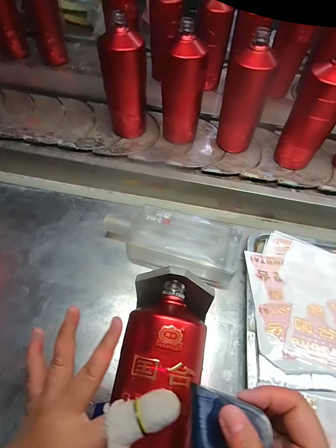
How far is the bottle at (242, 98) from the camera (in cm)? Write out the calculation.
Edges: (268, 27), (226, 152)
Actual span ≈ 25.1 cm
Span in pixels = √((268 - 226)² + (152 - 27)²) = 132 px
Focal length ≈ 260 px
Distance = focal length · actual span / span in pixels = 260 · 25.1 / 132 = 49.4 cm
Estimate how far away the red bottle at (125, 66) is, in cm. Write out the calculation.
Edges: (117, 9), (133, 138)
Actual span ≈ 25.6 cm
Span in pixels = √((133 - 117)² + (138 - 9)²) = 130 px
Distance = focal length · actual span / span in pixels = 260 · 25.6 / 130 = 51.2 cm
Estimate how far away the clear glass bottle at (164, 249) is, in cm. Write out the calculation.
Edges: (103, 220), (239, 260)
Actual span ≈ 23.5 cm
Span in pixels = √((239 - 103)² + (260 - 220)²) = 142 px
Distance = focal length · actual span / span in pixels = 260 · 23.5 / 142 = 43.0 cm
